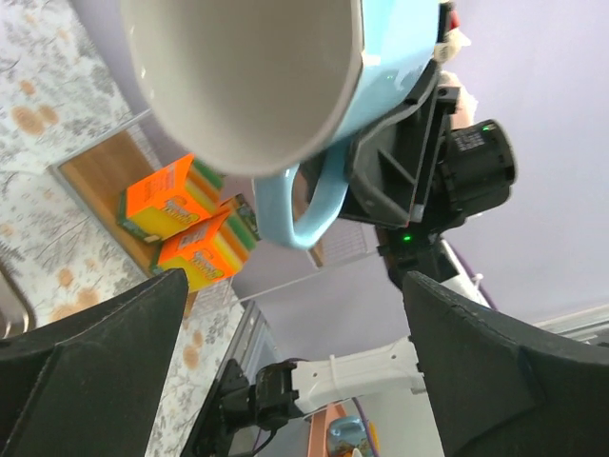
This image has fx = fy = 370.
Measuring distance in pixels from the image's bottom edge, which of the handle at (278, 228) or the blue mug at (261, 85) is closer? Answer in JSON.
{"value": "the handle"}

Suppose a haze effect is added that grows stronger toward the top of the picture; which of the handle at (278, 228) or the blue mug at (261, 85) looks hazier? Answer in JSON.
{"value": "the blue mug"}

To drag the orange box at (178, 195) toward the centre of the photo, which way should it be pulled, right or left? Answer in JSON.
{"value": "right"}

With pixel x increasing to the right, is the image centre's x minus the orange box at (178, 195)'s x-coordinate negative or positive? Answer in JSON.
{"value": "positive"}

